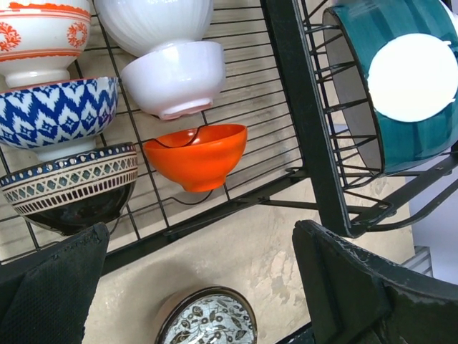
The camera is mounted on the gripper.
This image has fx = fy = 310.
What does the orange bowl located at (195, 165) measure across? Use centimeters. 9.0 cm
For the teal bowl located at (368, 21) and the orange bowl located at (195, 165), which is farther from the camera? That's the orange bowl.
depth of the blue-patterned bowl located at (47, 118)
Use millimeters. I'd say 216 mm.
